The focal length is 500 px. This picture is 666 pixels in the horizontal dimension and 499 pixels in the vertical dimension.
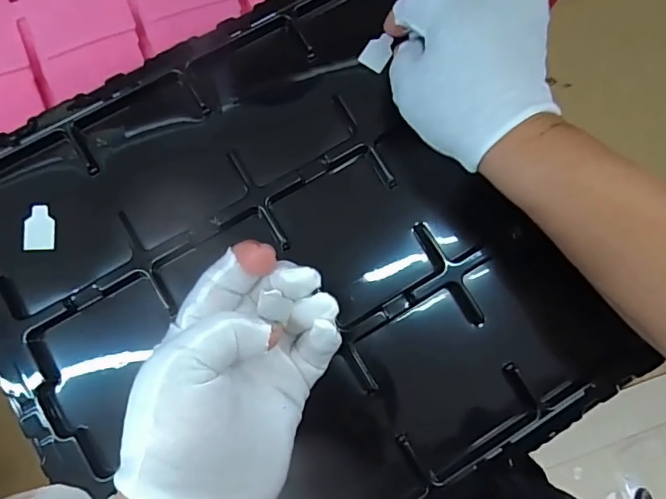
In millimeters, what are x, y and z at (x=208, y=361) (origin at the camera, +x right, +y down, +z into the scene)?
(-52, 46, 205)

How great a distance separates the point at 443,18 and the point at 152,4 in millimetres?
217

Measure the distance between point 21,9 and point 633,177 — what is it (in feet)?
1.347

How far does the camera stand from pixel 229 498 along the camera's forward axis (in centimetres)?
20.1

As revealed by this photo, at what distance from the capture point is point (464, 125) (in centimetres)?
27.4

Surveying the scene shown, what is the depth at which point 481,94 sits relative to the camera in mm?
265

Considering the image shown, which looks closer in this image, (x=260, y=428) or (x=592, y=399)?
(x=260, y=428)

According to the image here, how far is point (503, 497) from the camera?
34.5 cm

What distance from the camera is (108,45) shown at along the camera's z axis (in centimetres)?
36.0

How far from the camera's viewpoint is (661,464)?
1.080 metres

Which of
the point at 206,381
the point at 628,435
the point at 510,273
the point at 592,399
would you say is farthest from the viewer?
the point at 628,435

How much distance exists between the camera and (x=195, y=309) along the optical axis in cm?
24.0

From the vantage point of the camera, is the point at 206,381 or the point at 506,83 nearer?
the point at 206,381

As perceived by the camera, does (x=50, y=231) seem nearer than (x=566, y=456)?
Yes

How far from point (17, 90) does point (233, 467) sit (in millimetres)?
314

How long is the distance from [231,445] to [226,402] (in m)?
0.017

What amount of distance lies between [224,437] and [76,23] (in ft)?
1.055

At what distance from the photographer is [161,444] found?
190mm

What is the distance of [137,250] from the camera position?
0.303 meters

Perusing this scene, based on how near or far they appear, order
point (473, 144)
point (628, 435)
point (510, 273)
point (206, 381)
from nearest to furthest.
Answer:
point (206, 381), point (473, 144), point (510, 273), point (628, 435)

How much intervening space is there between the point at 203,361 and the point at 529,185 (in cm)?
18.6

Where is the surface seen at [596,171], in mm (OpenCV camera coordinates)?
(129, -38, 251)

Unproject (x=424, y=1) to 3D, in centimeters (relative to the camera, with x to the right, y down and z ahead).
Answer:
(5.2, -14.2, 28.8)
